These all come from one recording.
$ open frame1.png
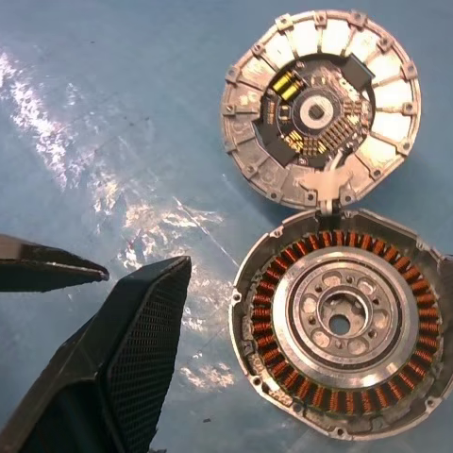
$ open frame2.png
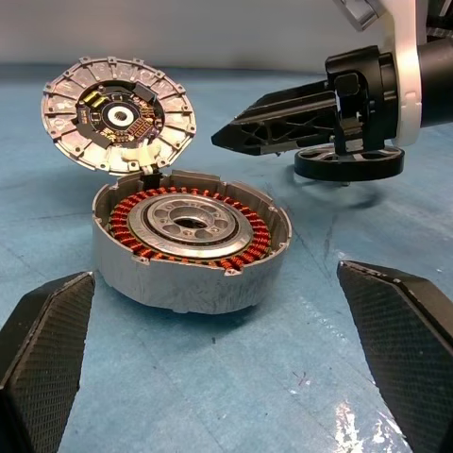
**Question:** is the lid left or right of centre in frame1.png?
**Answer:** right

